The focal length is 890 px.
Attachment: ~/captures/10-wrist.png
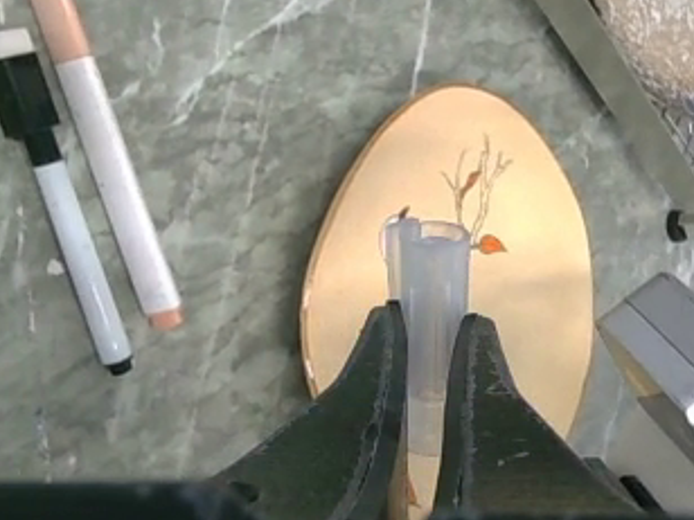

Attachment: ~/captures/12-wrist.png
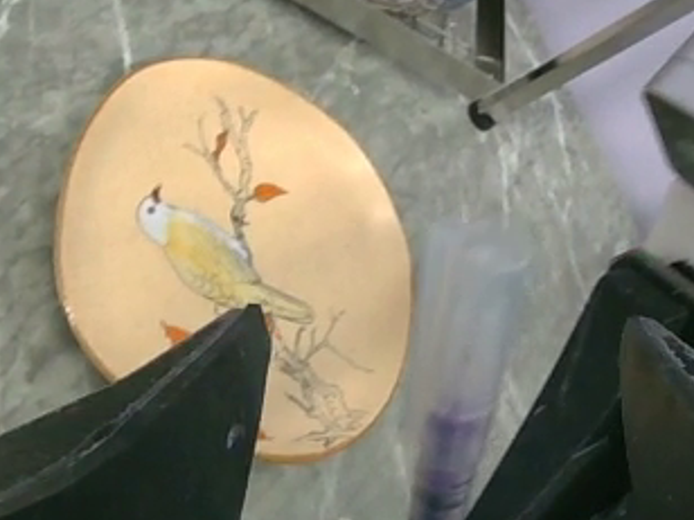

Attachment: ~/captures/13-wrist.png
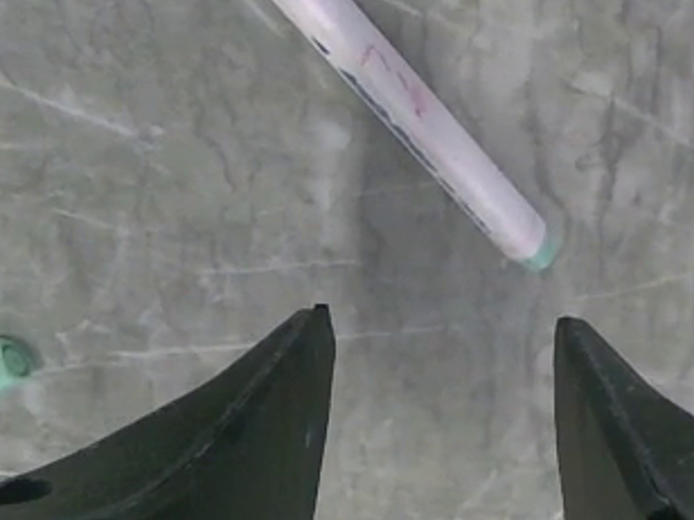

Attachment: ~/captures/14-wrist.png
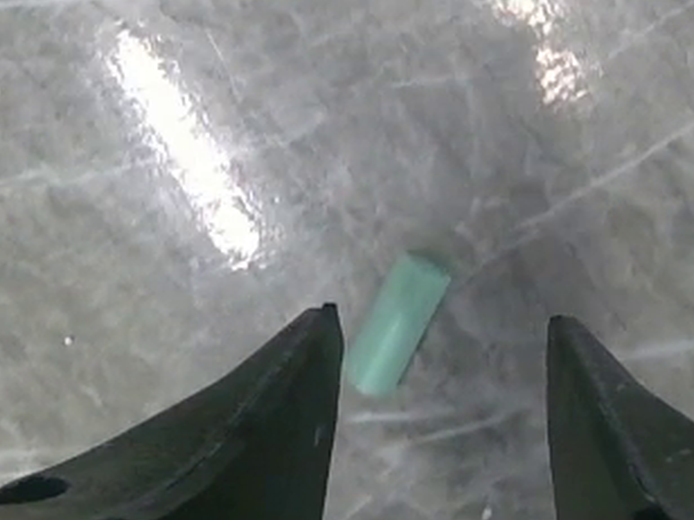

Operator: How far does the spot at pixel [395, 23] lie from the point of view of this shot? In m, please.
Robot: 0.187 m
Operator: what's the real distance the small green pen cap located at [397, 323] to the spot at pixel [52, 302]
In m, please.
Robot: 0.078 m
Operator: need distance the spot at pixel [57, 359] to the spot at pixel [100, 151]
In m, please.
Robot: 0.049 m
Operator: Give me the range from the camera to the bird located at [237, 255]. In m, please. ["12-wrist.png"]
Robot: 0.449 m
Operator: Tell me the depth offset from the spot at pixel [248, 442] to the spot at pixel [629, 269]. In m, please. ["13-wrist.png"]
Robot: 0.139 m
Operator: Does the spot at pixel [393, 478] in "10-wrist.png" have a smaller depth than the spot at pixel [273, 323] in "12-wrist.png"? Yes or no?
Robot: yes
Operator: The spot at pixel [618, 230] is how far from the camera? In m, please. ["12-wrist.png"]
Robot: 0.729 m
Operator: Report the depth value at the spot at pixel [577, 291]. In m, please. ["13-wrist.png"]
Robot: 0.238 m
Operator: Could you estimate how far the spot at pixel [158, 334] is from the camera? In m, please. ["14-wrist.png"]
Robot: 0.208 m
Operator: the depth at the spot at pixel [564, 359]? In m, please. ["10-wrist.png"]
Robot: 0.455 m
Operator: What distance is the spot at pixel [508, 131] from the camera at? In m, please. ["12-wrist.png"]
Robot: 0.662 m
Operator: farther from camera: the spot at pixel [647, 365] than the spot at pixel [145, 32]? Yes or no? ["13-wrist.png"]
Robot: yes
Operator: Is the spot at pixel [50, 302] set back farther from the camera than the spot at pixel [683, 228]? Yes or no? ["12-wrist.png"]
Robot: yes
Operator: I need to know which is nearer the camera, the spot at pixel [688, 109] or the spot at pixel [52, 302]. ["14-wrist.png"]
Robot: the spot at pixel [688, 109]
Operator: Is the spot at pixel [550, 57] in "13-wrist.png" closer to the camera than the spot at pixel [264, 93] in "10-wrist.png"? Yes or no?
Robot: yes
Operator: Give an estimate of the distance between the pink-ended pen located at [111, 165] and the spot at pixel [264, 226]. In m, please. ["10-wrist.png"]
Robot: 0.072 m
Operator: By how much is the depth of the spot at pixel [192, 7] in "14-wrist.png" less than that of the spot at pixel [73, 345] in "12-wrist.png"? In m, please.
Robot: 0.200 m
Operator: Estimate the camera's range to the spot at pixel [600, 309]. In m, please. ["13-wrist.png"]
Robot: 0.242 m
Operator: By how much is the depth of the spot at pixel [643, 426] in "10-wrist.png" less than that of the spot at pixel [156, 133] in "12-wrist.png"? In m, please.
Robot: 0.200 m
